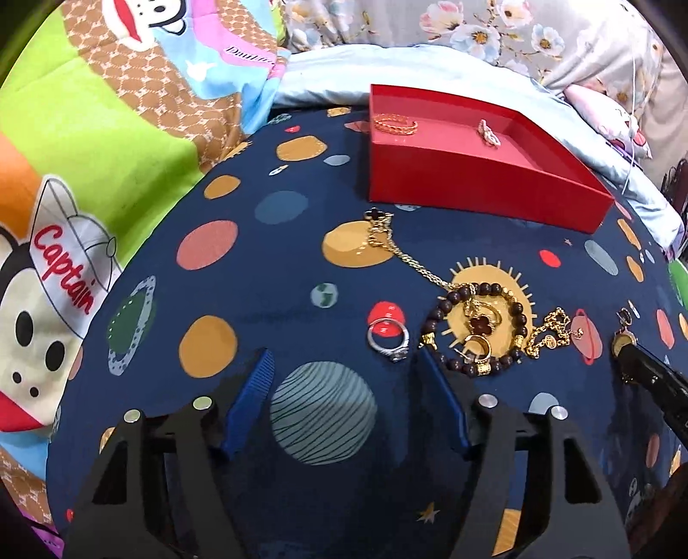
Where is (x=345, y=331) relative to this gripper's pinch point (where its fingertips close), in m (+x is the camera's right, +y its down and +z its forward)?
(0.001, -0.009, 0.001)

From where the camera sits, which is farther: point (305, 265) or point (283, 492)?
point (305, 265)

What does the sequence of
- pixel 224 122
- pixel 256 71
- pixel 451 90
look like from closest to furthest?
pixel 224 122, pixel 256 71, pixel 451 90

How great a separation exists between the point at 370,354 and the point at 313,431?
0.05m

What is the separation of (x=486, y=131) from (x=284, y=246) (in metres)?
0.32

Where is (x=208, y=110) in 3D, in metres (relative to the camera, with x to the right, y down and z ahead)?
(-0.182, -0.227, 0.266)

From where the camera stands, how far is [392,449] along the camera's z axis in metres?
0.10

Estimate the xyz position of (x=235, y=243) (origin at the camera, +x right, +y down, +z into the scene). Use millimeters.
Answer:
(-75, -25, 171)

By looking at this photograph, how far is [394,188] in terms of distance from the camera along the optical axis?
0.18 meters

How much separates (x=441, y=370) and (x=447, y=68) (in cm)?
97.1

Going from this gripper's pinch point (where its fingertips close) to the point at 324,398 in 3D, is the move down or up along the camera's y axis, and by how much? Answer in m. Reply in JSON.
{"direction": "down", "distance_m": 0.019}

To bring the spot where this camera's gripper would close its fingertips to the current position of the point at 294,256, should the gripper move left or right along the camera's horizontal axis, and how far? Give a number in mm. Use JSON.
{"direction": "left", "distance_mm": 30}

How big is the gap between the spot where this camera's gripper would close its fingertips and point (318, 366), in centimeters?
1.7

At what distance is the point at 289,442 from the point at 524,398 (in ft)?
0.39

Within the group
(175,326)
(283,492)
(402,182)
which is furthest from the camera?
(402,182)

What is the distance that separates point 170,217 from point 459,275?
238 millimetres

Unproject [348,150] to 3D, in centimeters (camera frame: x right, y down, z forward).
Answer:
(0.5, -13.5, 25.2)

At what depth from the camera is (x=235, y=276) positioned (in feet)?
0.50

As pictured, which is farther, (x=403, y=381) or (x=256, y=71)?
(x=256, y=71)

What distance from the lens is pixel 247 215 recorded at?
0.619ft

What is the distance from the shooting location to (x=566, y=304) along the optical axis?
136 millimetres

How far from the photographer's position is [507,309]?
0.449ft

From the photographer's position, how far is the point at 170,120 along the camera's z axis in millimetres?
212

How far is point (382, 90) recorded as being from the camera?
30.0cm

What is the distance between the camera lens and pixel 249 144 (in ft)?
0.92

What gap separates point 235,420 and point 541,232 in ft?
0.80

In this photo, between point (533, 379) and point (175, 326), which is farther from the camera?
point (175, 326)
